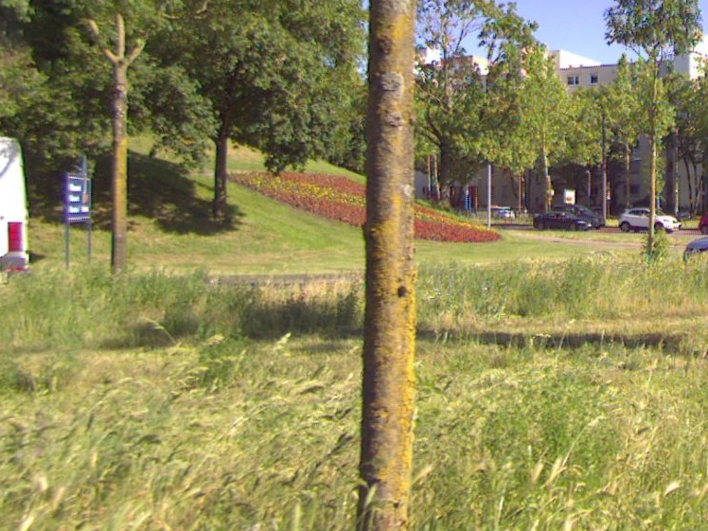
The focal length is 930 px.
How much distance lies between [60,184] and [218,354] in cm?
946

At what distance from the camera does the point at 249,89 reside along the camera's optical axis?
2756 centimetres

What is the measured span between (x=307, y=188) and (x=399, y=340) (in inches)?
1042

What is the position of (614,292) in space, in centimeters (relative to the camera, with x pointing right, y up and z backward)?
(334, -37, -1171)

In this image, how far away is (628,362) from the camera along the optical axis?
7.27m

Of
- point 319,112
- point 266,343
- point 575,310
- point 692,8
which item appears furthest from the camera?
point 319,112

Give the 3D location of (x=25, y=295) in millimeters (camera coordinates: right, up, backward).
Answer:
(-3158, -259, -10375)

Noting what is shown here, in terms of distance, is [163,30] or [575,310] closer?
[575,310]

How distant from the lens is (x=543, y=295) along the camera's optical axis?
1144 cm

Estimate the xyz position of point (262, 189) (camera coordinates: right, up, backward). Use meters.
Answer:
(-2.98, 2.54, -33.75)

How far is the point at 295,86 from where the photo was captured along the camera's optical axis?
96.0 ft

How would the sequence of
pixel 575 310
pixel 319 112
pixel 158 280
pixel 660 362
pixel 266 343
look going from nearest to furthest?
pixel 660 362 < pixel 266 343 < pixel 575 310 < pixel 158 280 < pixel 319 112

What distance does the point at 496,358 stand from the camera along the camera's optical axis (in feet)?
25.6

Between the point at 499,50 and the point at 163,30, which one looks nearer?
the point at 163,30

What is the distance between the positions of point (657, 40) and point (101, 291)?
10492 millimetres

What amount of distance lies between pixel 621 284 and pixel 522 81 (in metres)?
31.7

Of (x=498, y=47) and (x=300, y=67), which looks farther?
(x=498, y=47)

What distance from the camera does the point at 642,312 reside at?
10.1 m

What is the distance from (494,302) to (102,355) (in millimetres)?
4709

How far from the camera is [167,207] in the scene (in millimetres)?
29275

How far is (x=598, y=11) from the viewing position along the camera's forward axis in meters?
16.1

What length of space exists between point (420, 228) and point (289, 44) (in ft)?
29.7

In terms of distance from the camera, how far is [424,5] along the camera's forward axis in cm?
4382
